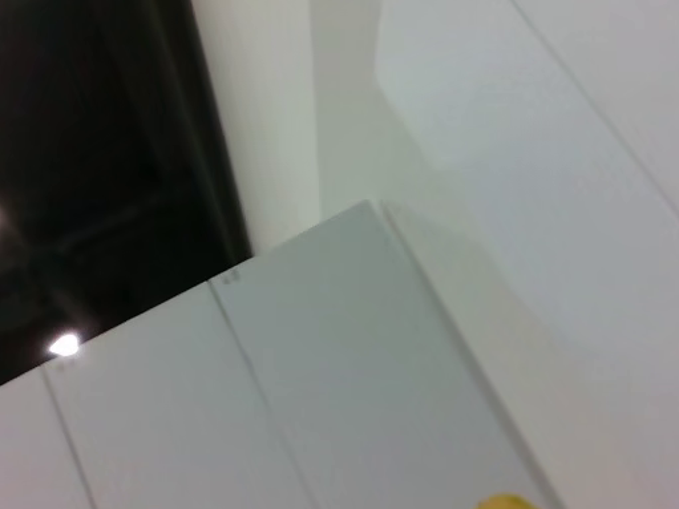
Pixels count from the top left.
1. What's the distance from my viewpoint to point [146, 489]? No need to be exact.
149 cm
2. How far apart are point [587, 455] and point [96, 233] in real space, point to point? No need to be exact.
352 cm
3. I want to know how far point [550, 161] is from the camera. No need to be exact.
86 cm
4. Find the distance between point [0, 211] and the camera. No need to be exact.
389 cm
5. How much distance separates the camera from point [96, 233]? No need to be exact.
426 cm
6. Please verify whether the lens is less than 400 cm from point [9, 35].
Yep
